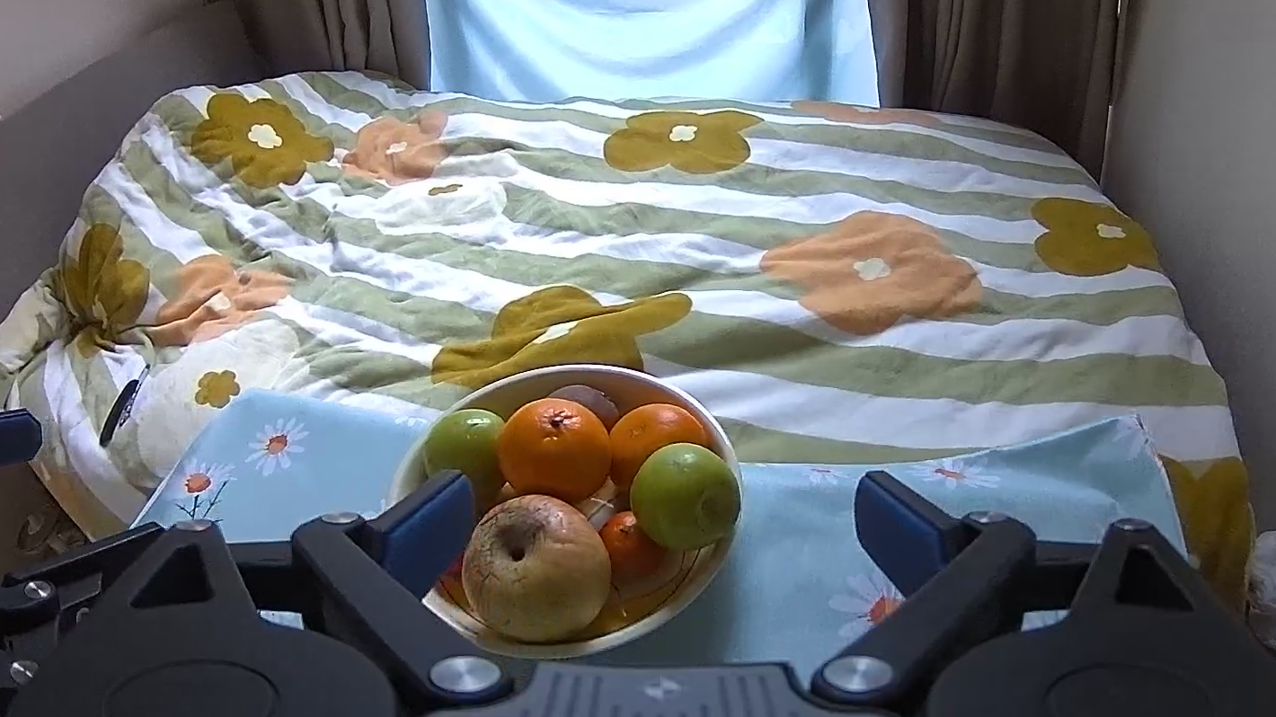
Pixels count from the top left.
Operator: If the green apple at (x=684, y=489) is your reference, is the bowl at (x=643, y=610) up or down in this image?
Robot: down
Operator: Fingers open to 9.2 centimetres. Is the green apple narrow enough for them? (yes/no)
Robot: Yes.
